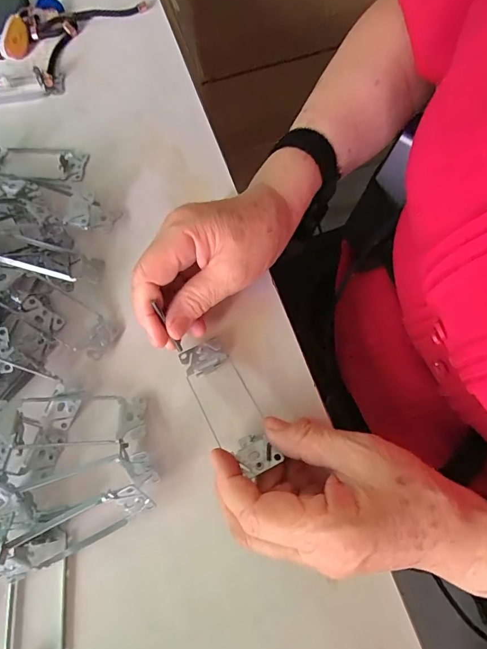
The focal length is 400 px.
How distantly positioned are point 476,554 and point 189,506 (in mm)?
172

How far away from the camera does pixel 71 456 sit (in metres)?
0.285

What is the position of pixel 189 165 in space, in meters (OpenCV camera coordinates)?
(-0.054, -0.157, 0.393)

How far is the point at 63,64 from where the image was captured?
0.433 m

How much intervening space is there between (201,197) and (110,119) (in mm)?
131

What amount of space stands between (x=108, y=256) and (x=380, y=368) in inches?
10.25

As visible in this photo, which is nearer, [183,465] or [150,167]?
[183,465]

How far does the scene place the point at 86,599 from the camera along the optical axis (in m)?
0.254

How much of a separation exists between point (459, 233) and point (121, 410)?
0.243m

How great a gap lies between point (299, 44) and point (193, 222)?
767mm

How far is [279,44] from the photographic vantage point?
80.9cm

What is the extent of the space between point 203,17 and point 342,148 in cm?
57.0

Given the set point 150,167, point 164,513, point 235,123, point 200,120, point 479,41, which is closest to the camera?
point 479,41

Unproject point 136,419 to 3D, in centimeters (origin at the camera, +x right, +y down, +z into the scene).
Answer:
(-7.8, 6.8, 28.4)

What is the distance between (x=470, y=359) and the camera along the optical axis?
225 mm

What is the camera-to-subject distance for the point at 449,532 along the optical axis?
21.2 centimetres

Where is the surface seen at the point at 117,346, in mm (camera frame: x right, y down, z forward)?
(-102, 18, 317)

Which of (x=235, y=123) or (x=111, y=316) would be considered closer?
(x=111, y=316)

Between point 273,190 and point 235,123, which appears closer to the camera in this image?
point 273,190

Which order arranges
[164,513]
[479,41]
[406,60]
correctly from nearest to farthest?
1. [479,41]
2. [164,513]
3. [406,60]

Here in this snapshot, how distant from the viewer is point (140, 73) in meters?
0.445

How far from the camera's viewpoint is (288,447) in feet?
0.802

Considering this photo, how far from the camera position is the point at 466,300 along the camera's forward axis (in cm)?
22.1
